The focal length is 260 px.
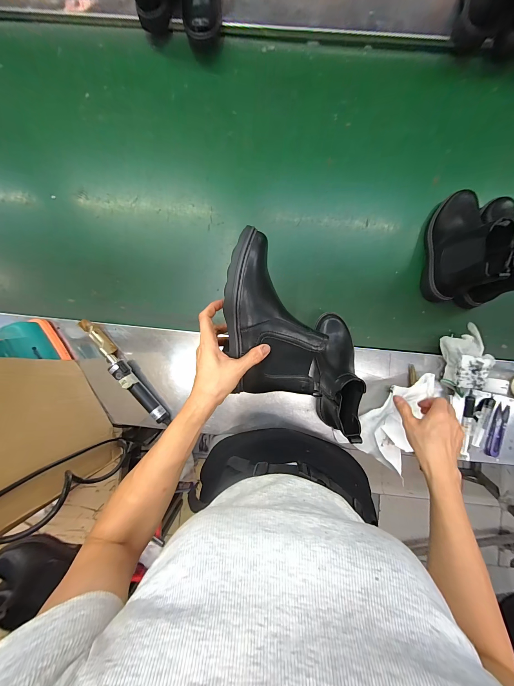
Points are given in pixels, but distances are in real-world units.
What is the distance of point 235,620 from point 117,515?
7.93 inches

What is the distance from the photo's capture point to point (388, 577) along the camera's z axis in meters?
0.196

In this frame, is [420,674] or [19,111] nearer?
[420,674]

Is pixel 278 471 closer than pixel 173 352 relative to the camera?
Yes

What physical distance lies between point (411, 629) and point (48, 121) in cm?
113.4

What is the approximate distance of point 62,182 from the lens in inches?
26.54

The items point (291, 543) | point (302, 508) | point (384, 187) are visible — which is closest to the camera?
point (291, 543)

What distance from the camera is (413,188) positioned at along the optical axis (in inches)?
25.10

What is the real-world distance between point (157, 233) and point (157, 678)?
720 millimetres

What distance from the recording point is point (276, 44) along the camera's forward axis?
2.246ft

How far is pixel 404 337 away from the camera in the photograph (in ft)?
2.017

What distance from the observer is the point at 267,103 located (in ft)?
2.189

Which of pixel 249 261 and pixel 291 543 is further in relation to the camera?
pixel 249 261

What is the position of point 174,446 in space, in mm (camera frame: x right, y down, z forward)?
(-101, 128, 312)

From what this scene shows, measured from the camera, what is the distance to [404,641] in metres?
0.164

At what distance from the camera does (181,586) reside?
18.5 cm

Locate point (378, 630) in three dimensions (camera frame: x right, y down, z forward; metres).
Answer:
(0.082, 0.194, 0.168)

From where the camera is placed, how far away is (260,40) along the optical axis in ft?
2.241

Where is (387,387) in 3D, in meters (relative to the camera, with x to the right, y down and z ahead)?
(0.299, 0.102, 0.584)

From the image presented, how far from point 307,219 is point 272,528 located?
2.097ft

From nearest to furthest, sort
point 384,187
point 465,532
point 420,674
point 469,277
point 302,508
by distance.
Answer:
1. point 420,674
2. point 302,508
3. point 465,532
4. point 469,277
5. point 384,187

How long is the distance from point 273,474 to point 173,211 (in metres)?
0.639

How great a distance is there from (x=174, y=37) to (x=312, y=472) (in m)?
1.072
